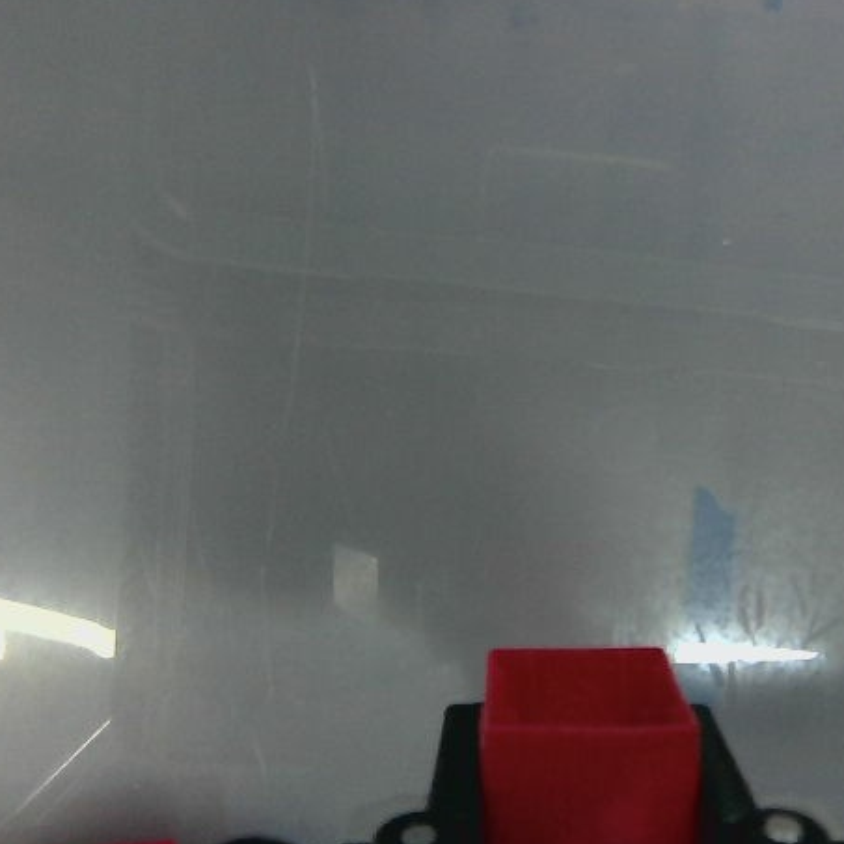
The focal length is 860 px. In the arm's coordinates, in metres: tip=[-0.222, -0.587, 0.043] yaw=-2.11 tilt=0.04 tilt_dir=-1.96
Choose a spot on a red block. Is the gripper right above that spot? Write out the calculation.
Red block: pixel (591, 733)
Where the gripper would land: (585, 748)
Error right in the image ≈ -0.003 m
Error up in the image ≈ 0.018 m
Image right, in the arm's axes = (cos(yaw), sin(yaw)) = (cos(-2.11), sin(-2.11)) = (-0.513, -0.858)
Image up, in the arm's axes = (-sin(yaw), cos(yaw)) = (0.858, -0.513)
Move = error right × image right + error up × image up = -0.003 × (-0.513, -0.858) + 0.018 × (0.858, -0.513) = (0.017, -0.007) m
Goal = tip + move = (-0.222, -0.587) + (0.017, -0.007) = (-0.205, -0.594) m
Length of the move = √(0.017² + (-0.007)²) = 0.018 m
Lined up (within 0.02 m)? 0.018 < 0.02, so yes
